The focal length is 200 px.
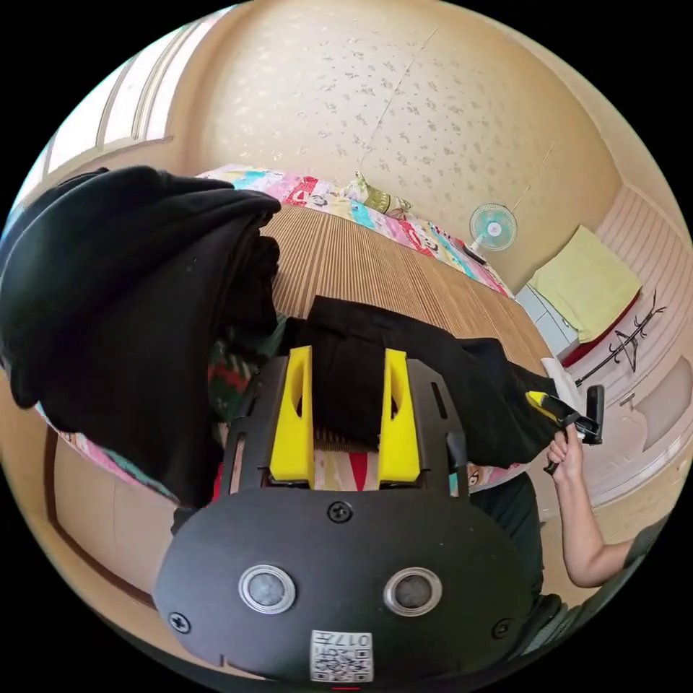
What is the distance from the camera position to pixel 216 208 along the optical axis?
13.1 cm

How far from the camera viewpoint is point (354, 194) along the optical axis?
1.083 metres

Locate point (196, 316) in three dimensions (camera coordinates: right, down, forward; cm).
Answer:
(-8.3, -2.0, 9.2)

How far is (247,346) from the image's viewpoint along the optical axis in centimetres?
26.9

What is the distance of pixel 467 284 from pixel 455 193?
3.480 ft

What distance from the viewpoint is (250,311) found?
22.2 centimetres

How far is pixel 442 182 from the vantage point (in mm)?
1164

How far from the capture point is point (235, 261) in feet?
0.468

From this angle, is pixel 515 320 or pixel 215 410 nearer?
pixel 215 410

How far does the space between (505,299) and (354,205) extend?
109.3 centimetres

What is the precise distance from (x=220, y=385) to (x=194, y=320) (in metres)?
0.163

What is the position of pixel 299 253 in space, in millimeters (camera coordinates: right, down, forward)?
(-134, -267, 503)

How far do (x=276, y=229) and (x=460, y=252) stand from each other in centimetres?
135.9

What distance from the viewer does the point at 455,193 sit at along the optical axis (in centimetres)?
122.1

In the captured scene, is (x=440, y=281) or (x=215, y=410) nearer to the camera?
(x=215, y=410)

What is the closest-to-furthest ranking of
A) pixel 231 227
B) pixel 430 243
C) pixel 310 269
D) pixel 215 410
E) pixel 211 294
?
pixel 211 294, pixel 231 227, pixel 215 410, pixel 310 269, pixel 430 243

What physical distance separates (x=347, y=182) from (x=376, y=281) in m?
1.221

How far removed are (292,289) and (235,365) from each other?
22.7 centimetres

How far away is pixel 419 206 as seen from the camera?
1.346 metres

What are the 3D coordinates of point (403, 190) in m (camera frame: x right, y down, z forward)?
(0.414, -1.258, 1.247)

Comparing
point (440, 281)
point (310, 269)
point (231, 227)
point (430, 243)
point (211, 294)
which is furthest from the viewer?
point (430, 243)

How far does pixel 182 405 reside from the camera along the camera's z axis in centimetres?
7.5
